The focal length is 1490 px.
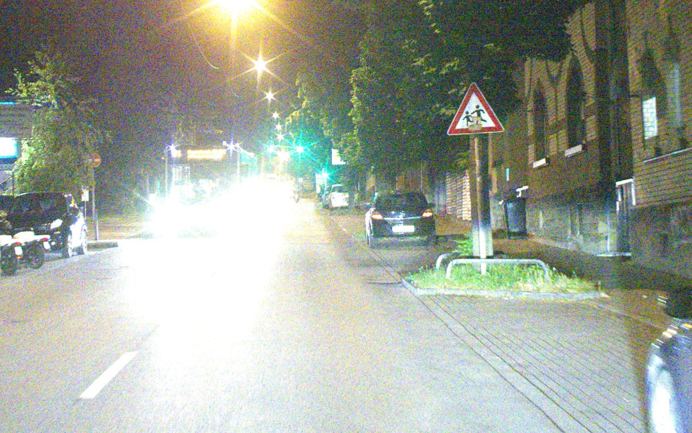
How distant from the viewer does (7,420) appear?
10.2 meters

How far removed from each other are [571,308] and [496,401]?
25.0 feet

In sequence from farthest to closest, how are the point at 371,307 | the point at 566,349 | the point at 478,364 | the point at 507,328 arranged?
the point at 371,307 → the point at 507,328 → the point at 566,349 → the point at 478,364

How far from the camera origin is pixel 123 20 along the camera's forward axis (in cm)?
6869

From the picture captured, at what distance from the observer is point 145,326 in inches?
664

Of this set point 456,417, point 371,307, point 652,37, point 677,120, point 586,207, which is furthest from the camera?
point 586,207

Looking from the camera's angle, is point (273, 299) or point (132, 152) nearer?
point (273, 299)

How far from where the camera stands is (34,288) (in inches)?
957

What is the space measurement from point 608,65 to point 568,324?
13.5m

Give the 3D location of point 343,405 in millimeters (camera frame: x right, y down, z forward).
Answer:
(-18, 1347, 10715)

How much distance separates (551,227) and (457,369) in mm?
23627

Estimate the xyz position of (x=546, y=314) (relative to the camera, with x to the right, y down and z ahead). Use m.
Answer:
(2.37, 1.15, 17.74)

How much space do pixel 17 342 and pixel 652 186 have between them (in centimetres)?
1343

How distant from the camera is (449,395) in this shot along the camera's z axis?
11.1 metres

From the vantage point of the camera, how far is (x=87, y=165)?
163 ft

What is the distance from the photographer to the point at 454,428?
9559 millimetres

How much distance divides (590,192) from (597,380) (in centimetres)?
1942

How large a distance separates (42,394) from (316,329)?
530 centimetres

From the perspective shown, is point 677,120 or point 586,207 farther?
point 586,207

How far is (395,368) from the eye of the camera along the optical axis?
12790 mm

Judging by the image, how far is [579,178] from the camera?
32.5 m

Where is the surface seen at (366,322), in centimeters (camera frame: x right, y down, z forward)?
(24, 121, 1723)

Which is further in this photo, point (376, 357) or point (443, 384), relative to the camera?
point (376, 357)
